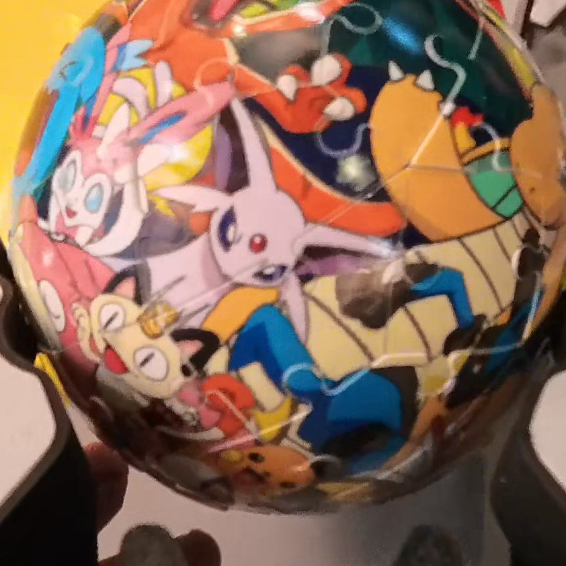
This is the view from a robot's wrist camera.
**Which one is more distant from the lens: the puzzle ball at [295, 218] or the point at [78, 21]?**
The point at [78, 21]

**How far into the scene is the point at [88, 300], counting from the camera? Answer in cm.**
8.7 cm

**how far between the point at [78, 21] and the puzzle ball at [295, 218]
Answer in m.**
0.250 m

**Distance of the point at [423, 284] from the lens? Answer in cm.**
8.0 cm

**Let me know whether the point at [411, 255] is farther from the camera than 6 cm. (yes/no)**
Yes

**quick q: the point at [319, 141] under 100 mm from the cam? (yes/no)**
Yes

